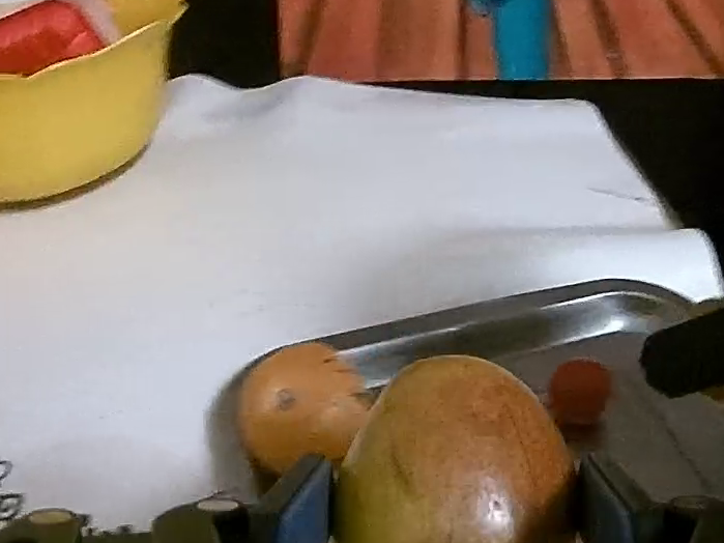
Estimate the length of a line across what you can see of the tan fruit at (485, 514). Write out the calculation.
Physical size ≈ 4.4 cm
Edges: (334, 517), (569, 513)
Size in pixels = √((569 - 334)² + (517 - 513)²) = 235 px
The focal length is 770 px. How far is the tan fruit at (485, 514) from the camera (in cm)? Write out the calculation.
Depth = focal length · physical size / size in pixels = 770 · 4.4 / 235 = 14.4 cm
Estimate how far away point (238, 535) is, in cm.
10.4
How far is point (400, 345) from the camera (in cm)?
31.4
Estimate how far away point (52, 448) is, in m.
0.272
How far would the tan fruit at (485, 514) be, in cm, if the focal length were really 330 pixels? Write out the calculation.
Depth = focal length · physical size / size in pixels = 330 · 4.4 / 235 = 6.2 cm
